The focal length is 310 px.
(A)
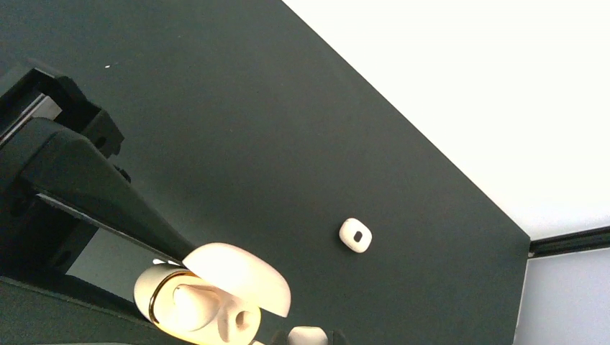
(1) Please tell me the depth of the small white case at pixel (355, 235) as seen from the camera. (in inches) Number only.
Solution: 19.7
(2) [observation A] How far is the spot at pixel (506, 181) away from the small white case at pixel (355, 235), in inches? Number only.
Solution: 16.1
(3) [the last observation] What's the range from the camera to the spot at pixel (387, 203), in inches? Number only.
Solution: 22.9
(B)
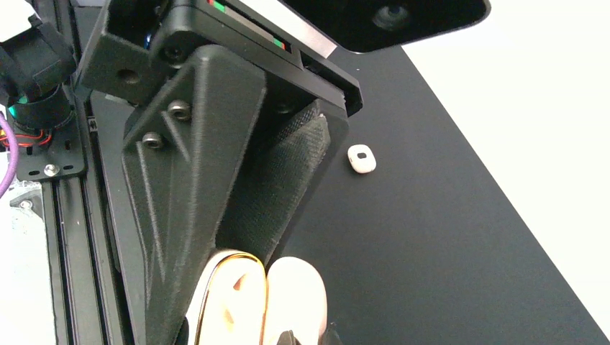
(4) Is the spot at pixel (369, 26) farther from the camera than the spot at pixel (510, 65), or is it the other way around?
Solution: spot at pixel (510, 65)
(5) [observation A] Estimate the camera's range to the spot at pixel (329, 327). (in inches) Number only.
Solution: 17.5
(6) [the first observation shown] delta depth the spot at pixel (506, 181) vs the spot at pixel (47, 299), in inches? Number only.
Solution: 23.0
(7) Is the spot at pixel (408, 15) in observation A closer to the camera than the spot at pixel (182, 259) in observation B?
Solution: no
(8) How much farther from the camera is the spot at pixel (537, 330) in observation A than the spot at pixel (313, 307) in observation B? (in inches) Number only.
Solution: 18.8
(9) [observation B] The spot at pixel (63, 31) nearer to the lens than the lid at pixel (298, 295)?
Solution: no
